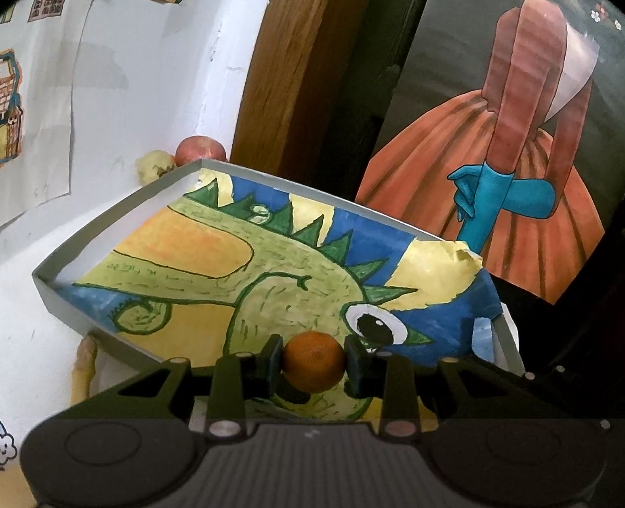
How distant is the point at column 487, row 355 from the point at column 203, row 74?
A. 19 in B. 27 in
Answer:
A.
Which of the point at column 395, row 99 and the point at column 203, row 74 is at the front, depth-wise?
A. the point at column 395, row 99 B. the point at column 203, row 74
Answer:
B.
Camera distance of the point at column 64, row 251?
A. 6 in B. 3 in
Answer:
A.
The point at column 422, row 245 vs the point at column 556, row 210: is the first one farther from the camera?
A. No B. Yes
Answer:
A.
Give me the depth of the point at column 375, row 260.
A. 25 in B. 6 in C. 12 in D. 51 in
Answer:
C.
